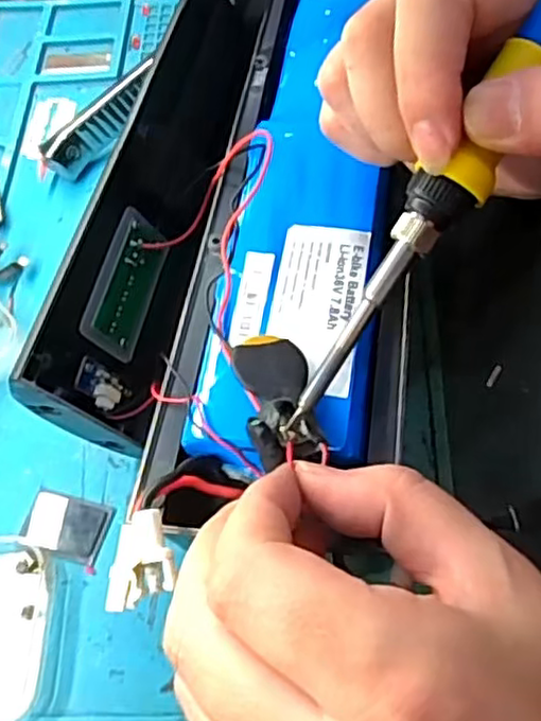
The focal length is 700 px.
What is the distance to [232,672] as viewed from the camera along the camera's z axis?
154mm

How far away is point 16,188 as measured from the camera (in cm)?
35.5

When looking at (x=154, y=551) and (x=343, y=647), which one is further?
(x=154, y=551)

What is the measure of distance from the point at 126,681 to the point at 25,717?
0.113ft

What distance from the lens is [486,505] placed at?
0.256m

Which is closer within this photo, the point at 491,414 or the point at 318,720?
the point at 318,720

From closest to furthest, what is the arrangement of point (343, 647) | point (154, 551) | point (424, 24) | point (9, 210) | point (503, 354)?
point (343, 647) < point (424, 24) < point (154, 551) < point (503, 354) < point (9, 210)

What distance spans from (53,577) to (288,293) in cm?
13.7

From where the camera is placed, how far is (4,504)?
0.288 metres

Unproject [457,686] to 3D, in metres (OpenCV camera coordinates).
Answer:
(0.036, 0.060, 0.135)

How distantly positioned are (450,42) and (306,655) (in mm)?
147

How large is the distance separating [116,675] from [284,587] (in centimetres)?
13.5

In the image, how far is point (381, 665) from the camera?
0.137 meters

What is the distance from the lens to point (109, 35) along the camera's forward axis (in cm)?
39.5

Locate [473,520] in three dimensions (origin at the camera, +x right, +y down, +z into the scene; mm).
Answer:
(54, 41, 184)

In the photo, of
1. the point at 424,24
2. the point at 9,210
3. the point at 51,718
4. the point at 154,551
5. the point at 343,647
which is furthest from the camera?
the point at 9,210

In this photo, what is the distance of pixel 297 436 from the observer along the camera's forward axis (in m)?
0.211

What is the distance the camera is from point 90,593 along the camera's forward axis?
0.270 m

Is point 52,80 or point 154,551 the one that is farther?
point 52,80

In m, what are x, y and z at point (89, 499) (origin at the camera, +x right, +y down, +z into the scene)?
(-0.069, 0.053, 0.284)

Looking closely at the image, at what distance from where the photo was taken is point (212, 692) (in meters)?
0.157

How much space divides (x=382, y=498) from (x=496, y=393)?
117 millimetres
